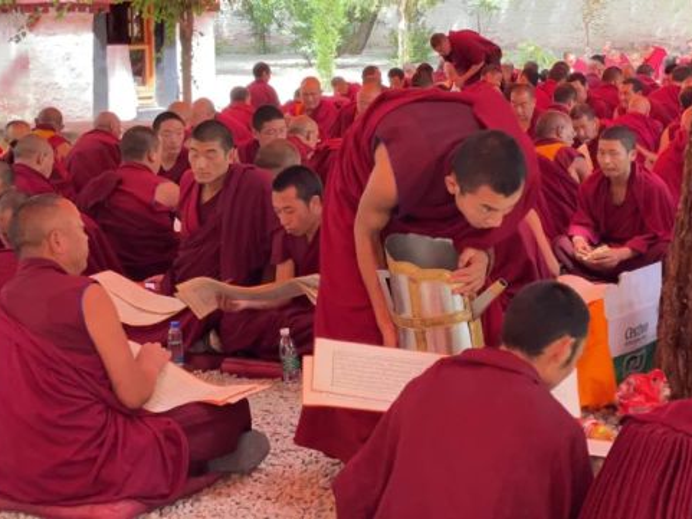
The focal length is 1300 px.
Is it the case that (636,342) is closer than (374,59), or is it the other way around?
(636,342)

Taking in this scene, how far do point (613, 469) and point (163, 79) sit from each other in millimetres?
13088

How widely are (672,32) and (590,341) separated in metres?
19.0

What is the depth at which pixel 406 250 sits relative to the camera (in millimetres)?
3587

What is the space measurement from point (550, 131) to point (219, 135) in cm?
215

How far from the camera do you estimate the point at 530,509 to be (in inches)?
97.7

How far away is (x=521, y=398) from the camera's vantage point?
97.3 inches

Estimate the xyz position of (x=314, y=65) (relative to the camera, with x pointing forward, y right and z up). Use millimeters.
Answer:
(23160, -564, 3465)

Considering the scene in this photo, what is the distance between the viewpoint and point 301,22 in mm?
23697

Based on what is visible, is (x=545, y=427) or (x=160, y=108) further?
(x=160, y=108)

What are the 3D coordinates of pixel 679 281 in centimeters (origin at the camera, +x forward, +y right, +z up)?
(402, 104, -7)

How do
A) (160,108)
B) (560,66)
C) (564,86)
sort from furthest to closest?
(160,108)
(560,66)
(564,86)

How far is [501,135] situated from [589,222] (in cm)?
253

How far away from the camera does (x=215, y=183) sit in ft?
18.2

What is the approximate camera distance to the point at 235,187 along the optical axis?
5383 millimetres

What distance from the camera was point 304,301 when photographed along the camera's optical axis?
5236 millimetres

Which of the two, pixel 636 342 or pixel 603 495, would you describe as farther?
pixel 636 342

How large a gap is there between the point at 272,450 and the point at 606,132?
228 centimetres

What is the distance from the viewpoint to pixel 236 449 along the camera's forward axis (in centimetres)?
394

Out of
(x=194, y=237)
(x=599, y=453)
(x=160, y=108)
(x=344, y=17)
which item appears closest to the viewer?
(x=599, y=453)

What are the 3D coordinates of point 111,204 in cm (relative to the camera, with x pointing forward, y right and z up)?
(623, -112, 26)

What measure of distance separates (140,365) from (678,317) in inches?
65.8

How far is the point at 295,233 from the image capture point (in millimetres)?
5068
